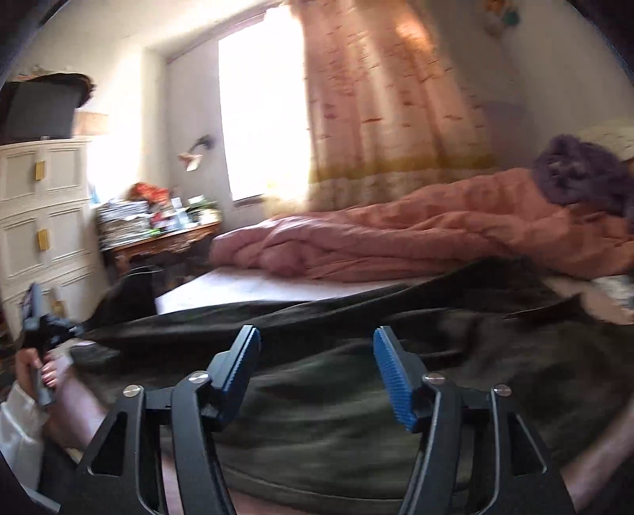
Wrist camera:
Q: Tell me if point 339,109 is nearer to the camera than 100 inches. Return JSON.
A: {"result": true}
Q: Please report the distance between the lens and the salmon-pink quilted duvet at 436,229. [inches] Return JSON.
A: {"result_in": 22.6}
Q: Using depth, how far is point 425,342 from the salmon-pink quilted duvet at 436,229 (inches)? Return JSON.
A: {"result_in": 15.3}
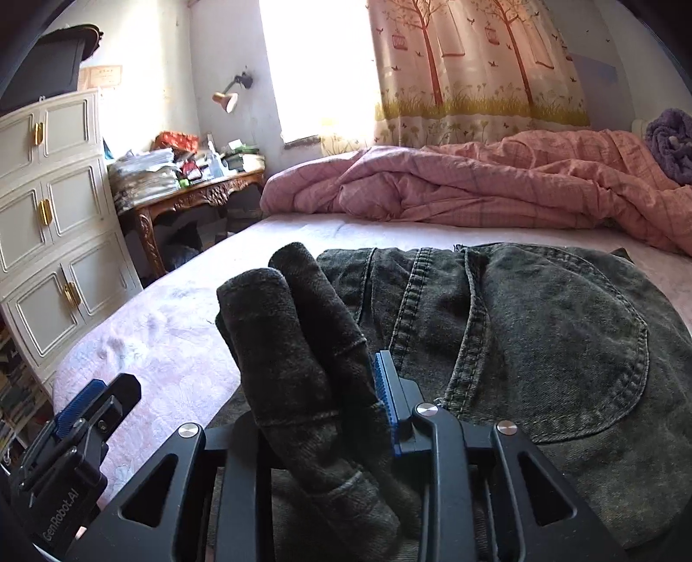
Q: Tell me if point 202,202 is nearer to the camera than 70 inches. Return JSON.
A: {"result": true}
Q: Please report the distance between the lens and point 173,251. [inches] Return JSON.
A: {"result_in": 47.7}
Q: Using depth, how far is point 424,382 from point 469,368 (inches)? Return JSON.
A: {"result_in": 0.9}
